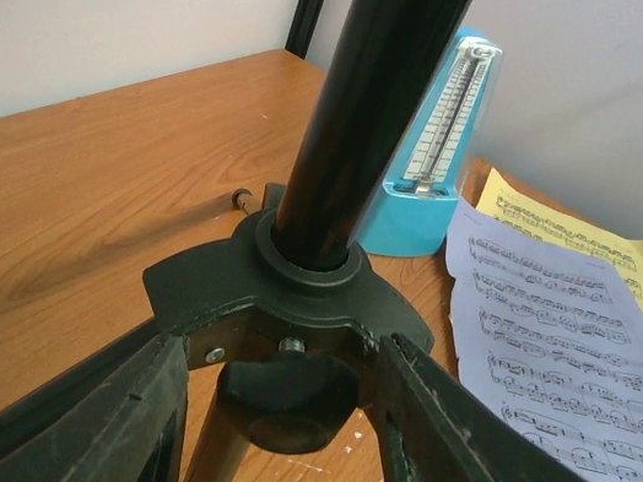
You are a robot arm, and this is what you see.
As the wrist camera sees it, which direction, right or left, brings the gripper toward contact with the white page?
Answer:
Right
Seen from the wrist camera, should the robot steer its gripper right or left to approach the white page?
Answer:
Right
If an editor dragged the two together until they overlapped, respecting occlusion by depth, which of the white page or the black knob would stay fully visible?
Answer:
The black knob
